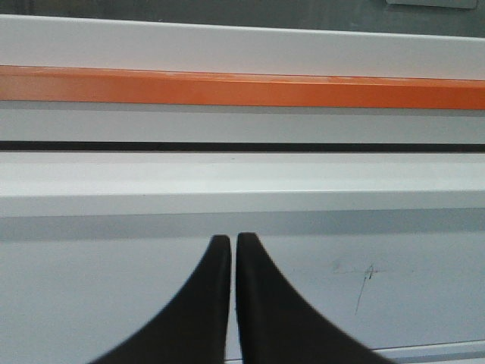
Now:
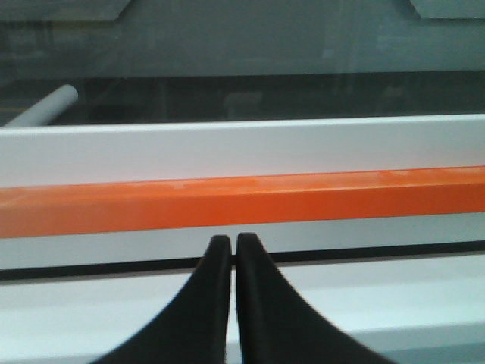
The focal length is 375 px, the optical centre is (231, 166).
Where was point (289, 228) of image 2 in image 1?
[262, 118]
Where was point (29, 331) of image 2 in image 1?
[53, 176]
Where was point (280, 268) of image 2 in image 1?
[254, 151]
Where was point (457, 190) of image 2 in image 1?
[393, 87]
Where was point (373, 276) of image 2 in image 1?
[327, 159]
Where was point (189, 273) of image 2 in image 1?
[181, 152]
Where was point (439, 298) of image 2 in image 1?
[375, 173]
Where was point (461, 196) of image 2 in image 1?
[395, 92]
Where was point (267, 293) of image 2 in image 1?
on the gripper
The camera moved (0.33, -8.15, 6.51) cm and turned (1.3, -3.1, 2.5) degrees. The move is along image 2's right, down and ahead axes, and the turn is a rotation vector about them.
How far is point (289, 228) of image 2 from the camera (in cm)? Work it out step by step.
Match in image 1: (262, 118)
Lens distortion: small
Corrected for the turn = (262, 118) rotated by (-1.3, 3.1, -2.5) degrees = (280, 125)
Parallax in y = 125 − 228 = -103 px
Pixels from centre = 125 − 166 = -41 px
Depth = (focal length × move down − pixels from centre × move ahead) ÷ parallax = (375 × (-8.15) − (-41) × 6.51) ÷ (-103) = (-3056.25 − (-266.91)) ÷ (-103) = -2789.34 ÷ (-103) = 27.1 cm
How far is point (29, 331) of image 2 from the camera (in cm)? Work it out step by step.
Match in image 1: (53, 176)
Lens distortion: small
Corrected for the turn = (53, 176) rotated by (-1.3, 3.1, -2.5) degrees = (78, 191)
Parallax in y = 191 − 331 = -140 px
Pixels from centre = 191 − 166 = 25 px
Depth = (focal length × move down − pixels from centre × move ahead) ÷ parallax = (375 × (-8.15) − 25 × 6.51) ÷ (-140) = (-3056.25 − 162.75) ÷ (-140) = -3219 ÷ (-140) = 23.0 cm
